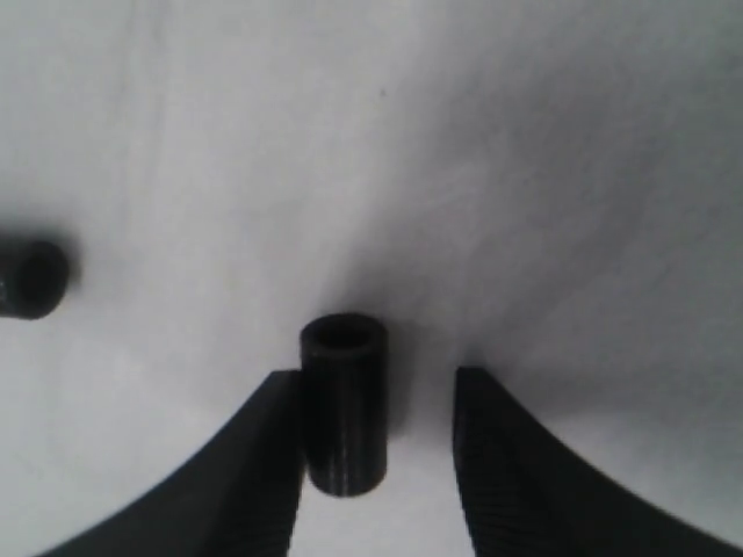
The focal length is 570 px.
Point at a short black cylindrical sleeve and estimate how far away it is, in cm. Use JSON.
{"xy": [345, 406], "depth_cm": 11.4}
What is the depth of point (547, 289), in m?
0.12
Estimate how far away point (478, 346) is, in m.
0.13
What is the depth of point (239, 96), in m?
0.12
